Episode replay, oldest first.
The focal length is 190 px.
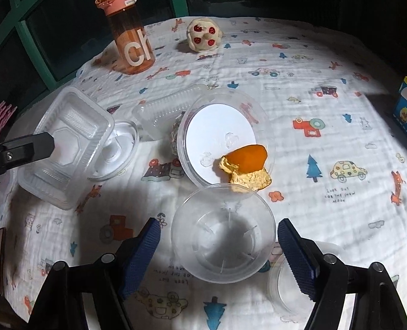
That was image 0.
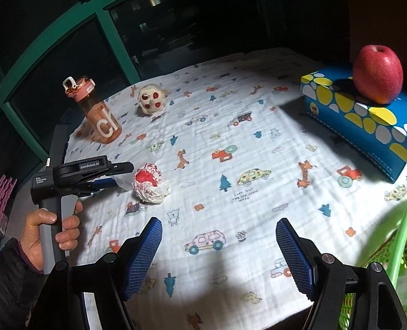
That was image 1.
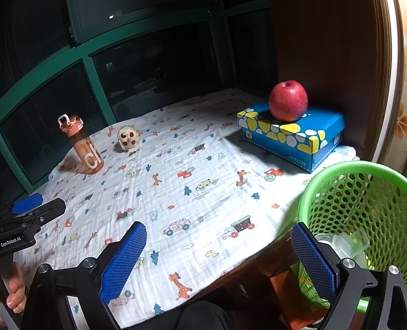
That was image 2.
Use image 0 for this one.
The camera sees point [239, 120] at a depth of 0.173 m.
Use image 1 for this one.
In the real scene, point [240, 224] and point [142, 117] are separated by 0.446 m, point to point.
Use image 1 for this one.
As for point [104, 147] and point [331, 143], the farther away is point [104, 147].
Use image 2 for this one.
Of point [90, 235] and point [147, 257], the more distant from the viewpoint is point [90, 235].
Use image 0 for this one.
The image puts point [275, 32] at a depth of 0.413 m.
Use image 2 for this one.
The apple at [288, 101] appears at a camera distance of 0.317 m.
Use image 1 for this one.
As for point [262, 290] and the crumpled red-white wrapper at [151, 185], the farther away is the crumpled red-white wrapper at [151, 185].
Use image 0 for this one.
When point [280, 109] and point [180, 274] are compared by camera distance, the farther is point [280, 109].
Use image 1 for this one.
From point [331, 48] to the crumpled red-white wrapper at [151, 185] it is 0.654 m.
